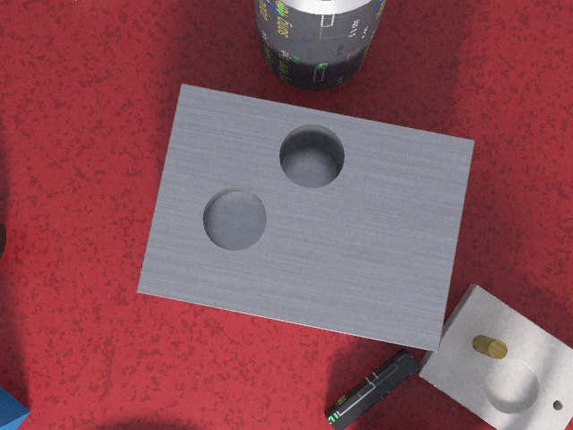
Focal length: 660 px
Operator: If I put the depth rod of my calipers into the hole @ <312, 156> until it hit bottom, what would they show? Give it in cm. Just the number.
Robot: 5.0
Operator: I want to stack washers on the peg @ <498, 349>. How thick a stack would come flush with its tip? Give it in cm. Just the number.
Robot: 3.0
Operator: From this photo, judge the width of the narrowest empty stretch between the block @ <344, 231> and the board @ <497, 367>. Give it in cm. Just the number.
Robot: 1.0
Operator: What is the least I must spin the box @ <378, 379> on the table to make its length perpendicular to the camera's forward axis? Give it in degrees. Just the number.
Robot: 38
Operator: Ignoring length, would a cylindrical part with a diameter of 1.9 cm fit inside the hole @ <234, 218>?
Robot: yes
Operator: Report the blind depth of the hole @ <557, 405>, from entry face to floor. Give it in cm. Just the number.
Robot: 1.1
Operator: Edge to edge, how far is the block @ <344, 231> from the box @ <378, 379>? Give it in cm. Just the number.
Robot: 0.6
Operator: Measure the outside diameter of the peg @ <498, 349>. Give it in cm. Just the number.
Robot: 1.0
